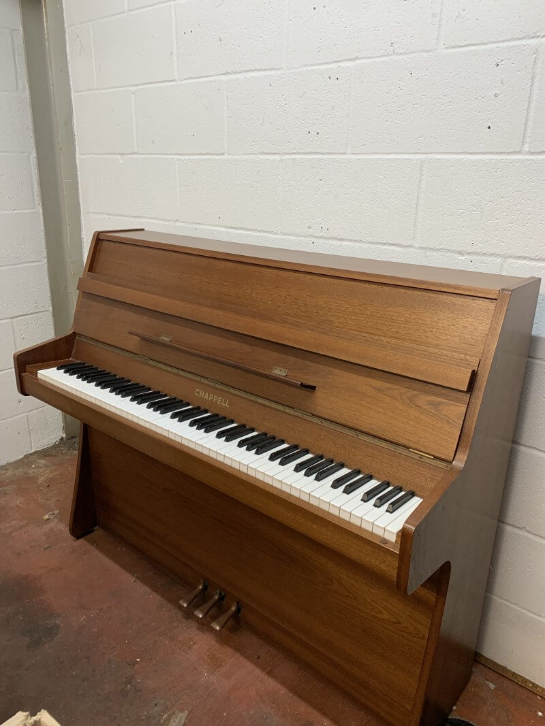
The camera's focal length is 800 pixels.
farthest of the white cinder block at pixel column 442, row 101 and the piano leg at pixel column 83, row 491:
piano leg
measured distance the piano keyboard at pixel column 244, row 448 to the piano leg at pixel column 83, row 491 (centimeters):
104.6
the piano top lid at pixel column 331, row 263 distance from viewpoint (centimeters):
207.6
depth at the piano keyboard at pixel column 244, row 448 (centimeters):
188.3
